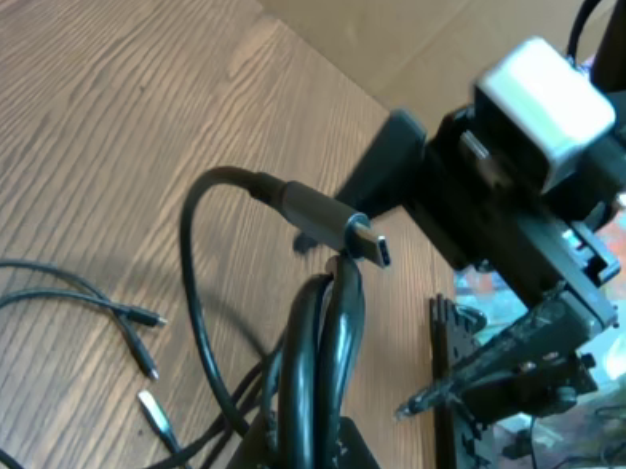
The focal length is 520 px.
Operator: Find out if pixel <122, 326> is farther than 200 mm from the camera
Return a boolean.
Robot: True
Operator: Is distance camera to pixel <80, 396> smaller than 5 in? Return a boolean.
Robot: False
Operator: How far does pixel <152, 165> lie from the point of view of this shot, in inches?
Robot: Around 19.8 in.
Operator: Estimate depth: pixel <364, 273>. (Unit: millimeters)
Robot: The camera is 631 mm from pixel <364, 273>.
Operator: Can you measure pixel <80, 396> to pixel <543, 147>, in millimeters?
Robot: I get 318 mm.
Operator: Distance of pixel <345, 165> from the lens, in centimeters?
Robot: Close to 74.4 cm.
